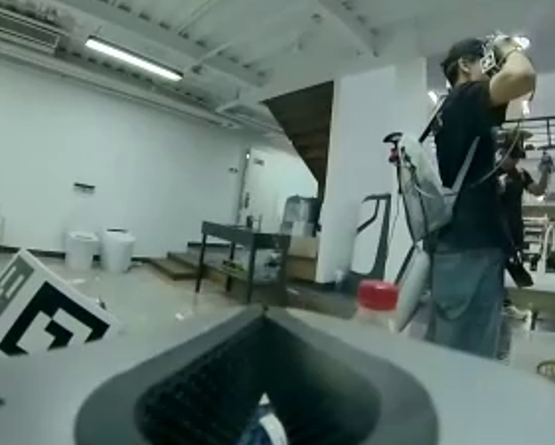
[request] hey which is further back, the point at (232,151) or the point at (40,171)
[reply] point at (232,151)
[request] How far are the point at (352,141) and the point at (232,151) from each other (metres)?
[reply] 2.8
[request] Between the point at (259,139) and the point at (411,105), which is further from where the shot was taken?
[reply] point at (259,139)
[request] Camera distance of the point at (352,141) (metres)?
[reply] 3.0
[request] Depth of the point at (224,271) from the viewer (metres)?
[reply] 3.5
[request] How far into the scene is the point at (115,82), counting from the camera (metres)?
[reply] 3.5
